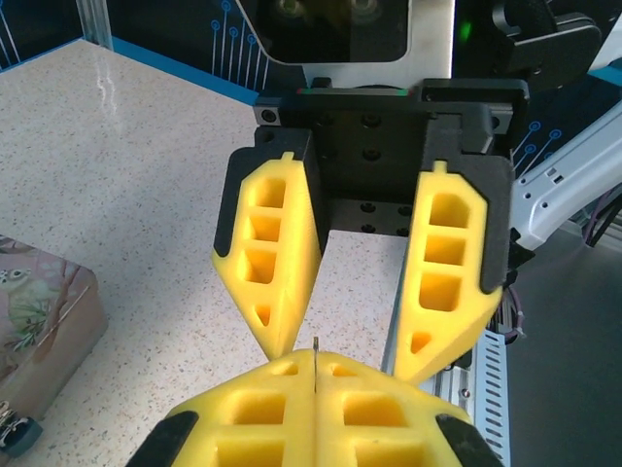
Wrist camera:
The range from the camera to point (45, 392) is 31 cm.
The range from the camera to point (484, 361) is 45 cm.
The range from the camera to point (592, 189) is 35 cm.
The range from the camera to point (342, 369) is 8 cm.
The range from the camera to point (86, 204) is 48 cm.
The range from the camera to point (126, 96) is 64 cm.
